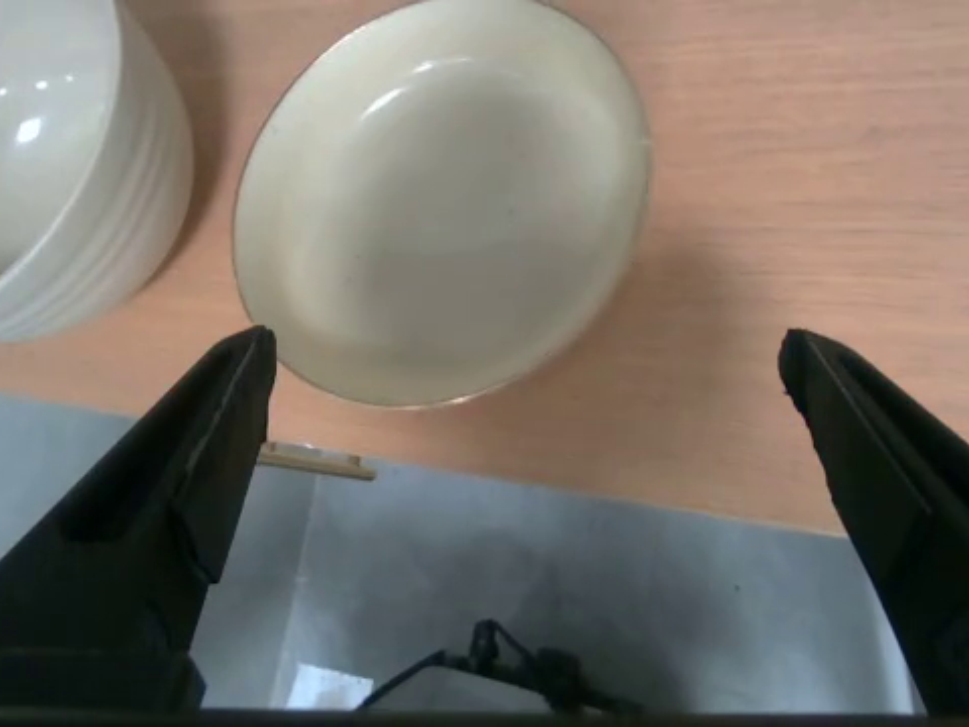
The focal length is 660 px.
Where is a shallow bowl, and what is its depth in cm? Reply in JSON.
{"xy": [443, 192], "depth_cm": 27.1}
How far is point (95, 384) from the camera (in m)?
0.302
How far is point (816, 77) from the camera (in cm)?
23.6
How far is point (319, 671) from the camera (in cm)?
108.4
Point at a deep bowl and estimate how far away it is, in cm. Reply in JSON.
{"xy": [3, 162], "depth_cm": 31.8}
